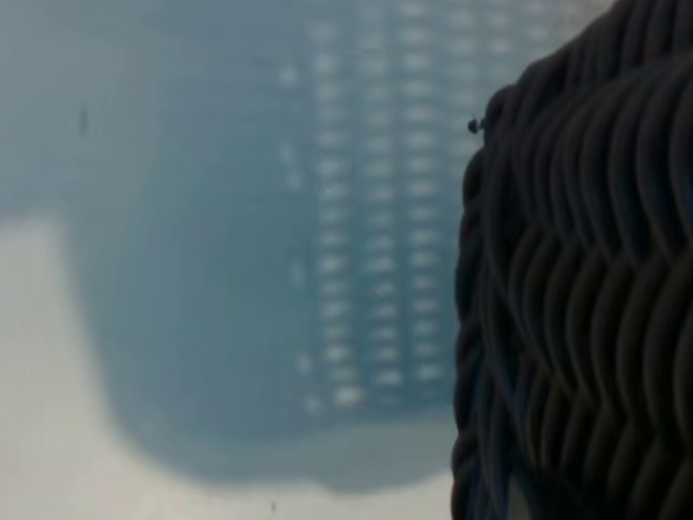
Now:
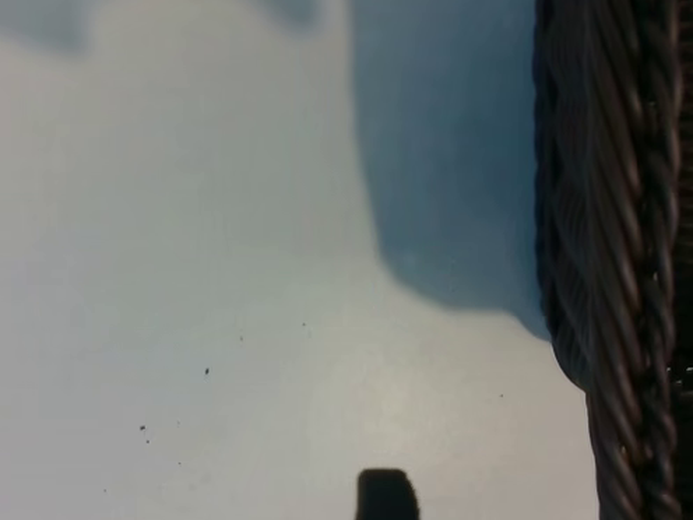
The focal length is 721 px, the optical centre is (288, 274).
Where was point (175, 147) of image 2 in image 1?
out of view
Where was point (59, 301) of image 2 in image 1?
out of view
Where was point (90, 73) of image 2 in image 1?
out of view
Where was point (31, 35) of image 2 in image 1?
out of view
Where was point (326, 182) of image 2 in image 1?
out of view
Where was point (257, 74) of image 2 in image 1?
out of view
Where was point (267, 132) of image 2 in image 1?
out of view
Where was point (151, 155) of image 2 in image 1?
out of view
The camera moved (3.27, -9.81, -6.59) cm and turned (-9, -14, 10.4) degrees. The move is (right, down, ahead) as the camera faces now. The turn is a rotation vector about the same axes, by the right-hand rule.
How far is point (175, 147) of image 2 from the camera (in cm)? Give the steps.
Same point in image 1: out of view, so can't triangulate
Depth ≈ 17.5 cm
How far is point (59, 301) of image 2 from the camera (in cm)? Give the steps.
Same point in image 1: out of view, so can't triangulate
Depth ≈ 17.9 cm
